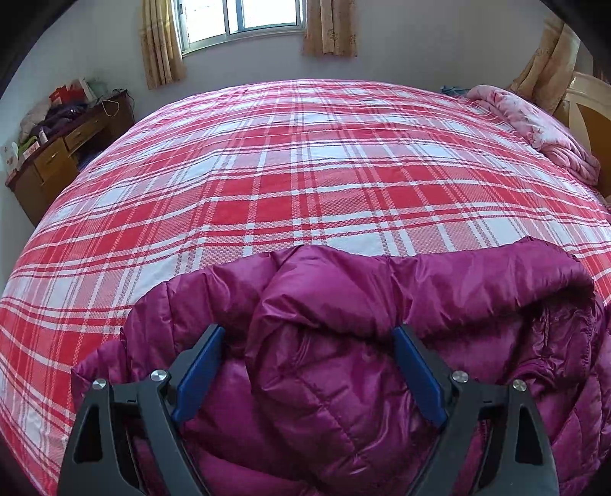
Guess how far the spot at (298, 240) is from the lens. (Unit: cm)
17.6
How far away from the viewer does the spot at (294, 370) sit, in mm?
86
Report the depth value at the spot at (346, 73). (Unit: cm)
131.5
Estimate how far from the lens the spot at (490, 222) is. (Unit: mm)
186
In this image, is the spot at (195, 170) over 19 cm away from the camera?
yes
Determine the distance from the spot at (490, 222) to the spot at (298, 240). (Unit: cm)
19.8
